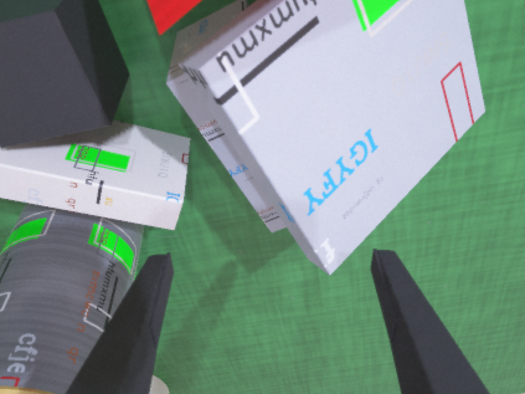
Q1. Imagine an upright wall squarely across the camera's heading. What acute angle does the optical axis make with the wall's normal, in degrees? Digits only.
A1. 48

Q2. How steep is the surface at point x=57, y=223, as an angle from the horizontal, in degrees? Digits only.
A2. 90

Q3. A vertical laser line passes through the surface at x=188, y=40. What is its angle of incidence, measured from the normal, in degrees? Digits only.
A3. 90

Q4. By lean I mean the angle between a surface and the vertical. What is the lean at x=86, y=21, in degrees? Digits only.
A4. 0

